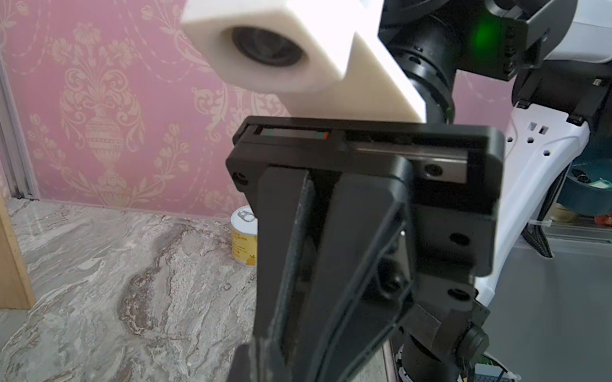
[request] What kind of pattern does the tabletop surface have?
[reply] Marble-like swirls and veins
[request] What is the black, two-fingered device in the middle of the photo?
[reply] A robot gripper
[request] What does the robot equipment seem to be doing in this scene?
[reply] A robot arm's gripper is positioned over a table, holding nothing that can be seen.
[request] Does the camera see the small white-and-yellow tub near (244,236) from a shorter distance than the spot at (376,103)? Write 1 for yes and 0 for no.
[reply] 0
